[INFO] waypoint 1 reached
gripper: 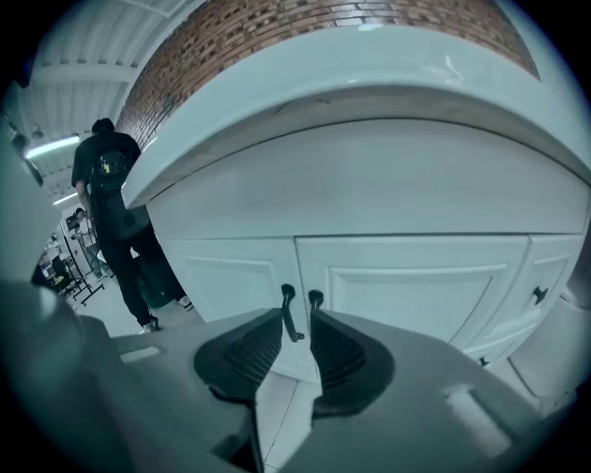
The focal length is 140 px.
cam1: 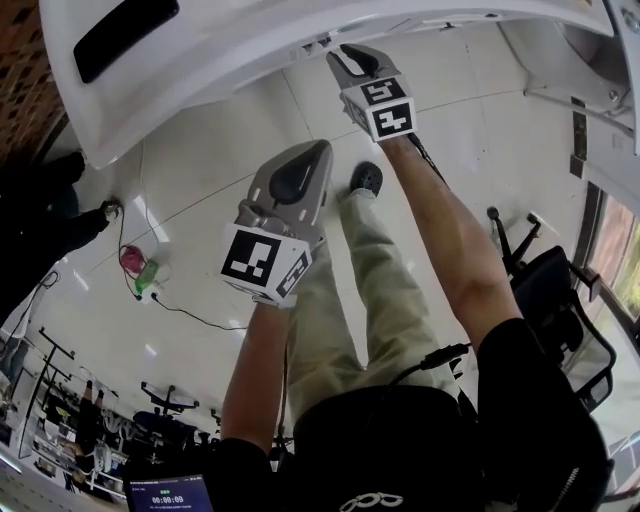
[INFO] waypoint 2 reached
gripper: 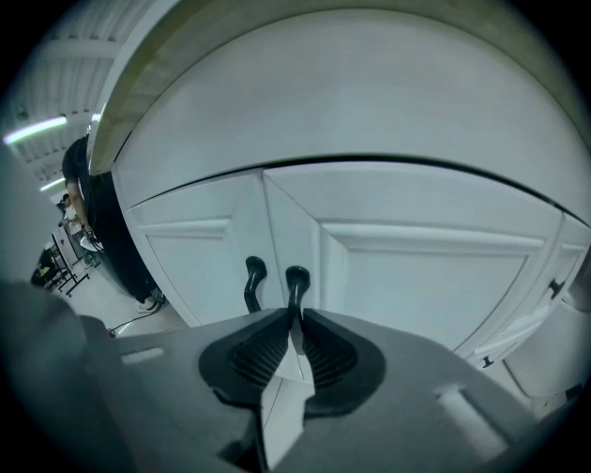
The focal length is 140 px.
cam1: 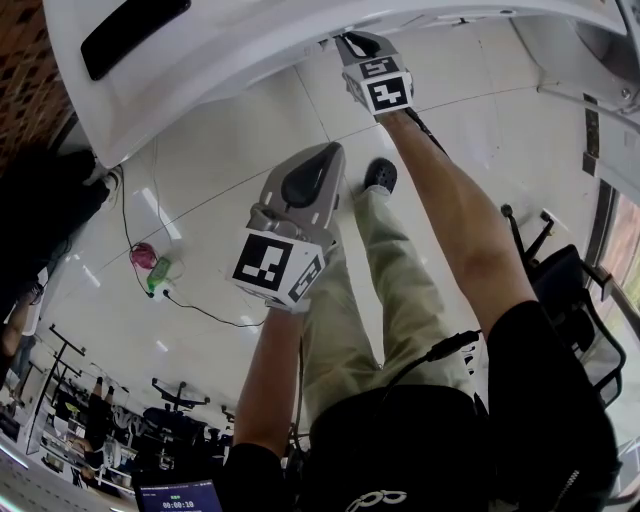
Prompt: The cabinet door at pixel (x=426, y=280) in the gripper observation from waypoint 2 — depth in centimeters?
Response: 7.5 cm

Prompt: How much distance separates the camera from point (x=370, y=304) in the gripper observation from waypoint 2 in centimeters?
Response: 9.9 cm

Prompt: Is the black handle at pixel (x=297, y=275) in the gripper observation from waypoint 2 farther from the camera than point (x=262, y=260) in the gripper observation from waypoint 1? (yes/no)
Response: no

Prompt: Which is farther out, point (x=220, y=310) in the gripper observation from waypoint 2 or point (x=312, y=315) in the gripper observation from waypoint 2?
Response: point (x=220, y=310) in the gripper observation from waypoint 2

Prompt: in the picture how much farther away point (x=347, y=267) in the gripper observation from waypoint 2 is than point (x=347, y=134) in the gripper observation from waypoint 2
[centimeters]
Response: 3.4 cm

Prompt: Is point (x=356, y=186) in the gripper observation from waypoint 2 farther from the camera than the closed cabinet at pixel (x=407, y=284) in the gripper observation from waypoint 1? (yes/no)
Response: no

